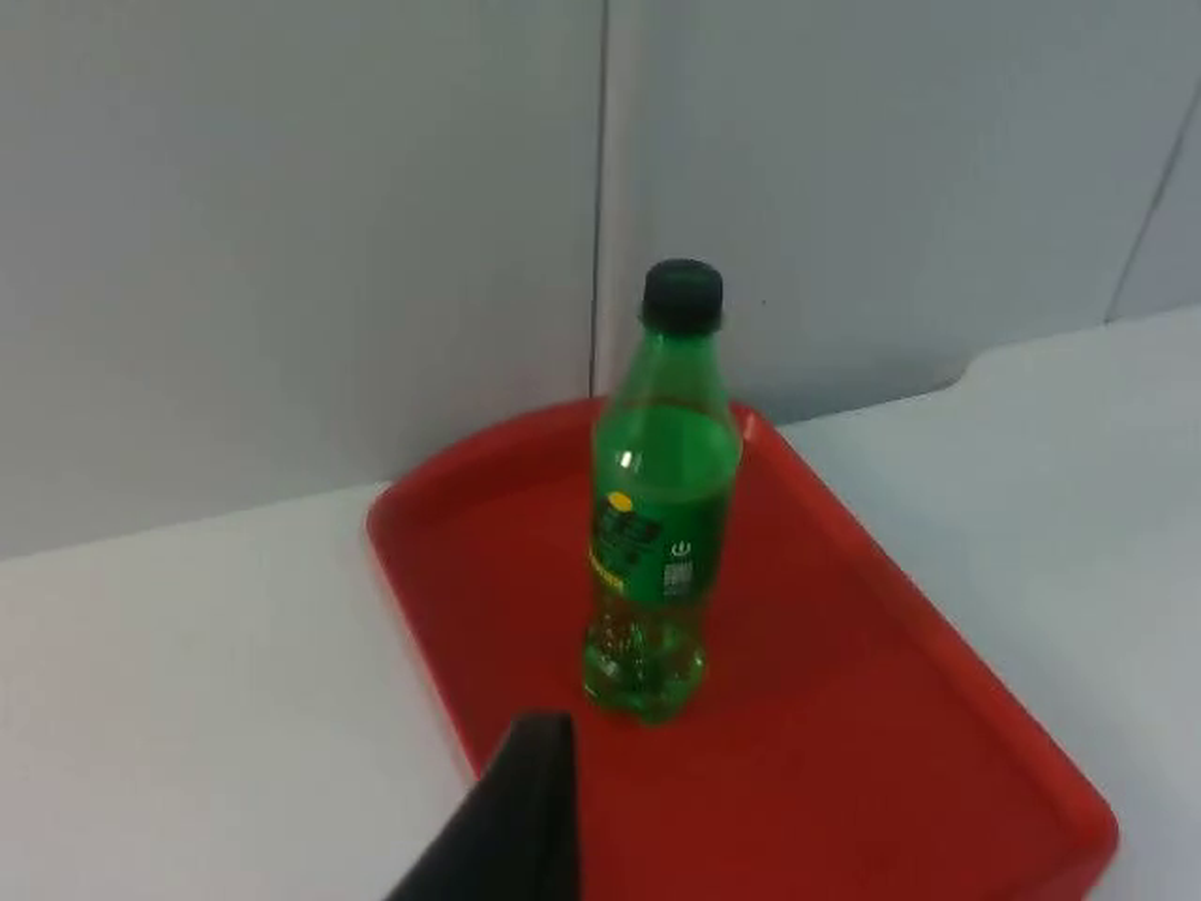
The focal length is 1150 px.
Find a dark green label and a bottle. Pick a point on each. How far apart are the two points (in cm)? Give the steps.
Dark green label: at (657, 552), depth ≈ 47.0 cm
Bottle: at (665, 436), depth ≈ 44.6 cm
Gap across the image ≈ 4.7 cm
Depth gap = 47.0 − 44.6 = 2.4 cm
Total distance = √(gap across the image² + depth gap²) = √(4.7² + 2.4²) = 5.3 cm
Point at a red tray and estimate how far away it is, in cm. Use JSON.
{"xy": [849, 761], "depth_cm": 55.2}
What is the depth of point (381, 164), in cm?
54.1
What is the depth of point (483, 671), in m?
0.581
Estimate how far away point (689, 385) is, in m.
0.438
